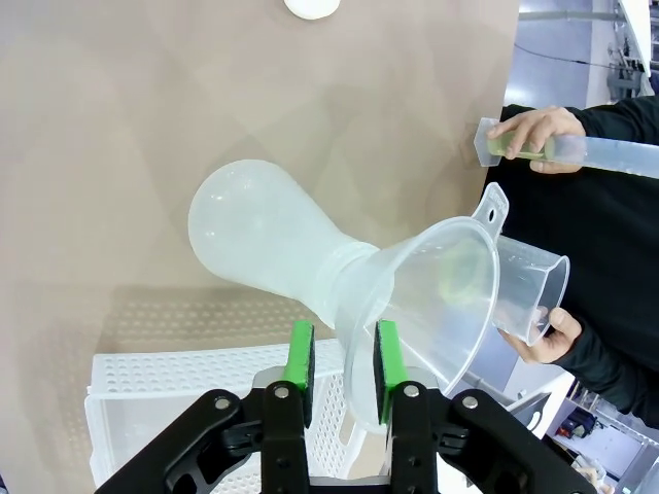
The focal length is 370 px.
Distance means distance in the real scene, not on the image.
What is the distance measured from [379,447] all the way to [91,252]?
1.721 feet

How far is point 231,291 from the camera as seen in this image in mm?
334

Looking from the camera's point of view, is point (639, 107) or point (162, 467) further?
point (639, 107)

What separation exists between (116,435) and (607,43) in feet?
14.93

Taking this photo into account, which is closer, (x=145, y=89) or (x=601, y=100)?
(x=145, y=89)

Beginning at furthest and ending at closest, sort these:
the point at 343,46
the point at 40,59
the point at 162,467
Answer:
the point at 343,46 → the point at 40,59 → the point at 162,467

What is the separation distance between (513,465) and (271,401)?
0.216 feet

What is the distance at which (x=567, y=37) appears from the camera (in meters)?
2.17

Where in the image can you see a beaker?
(531, 292)

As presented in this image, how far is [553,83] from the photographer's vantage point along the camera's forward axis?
2.13 m

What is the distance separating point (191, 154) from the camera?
27.5cm

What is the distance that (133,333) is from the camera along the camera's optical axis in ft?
0.95

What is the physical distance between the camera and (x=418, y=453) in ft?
0.25

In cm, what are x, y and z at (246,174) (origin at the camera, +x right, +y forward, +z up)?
(-7.0, 29.7, 6.6)

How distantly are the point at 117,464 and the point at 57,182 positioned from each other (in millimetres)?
293

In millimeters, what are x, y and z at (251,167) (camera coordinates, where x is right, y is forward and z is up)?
(-67, 303, 73)

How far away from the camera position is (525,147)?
14.11 inches

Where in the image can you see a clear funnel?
(432, 298)

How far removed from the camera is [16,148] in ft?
0.64
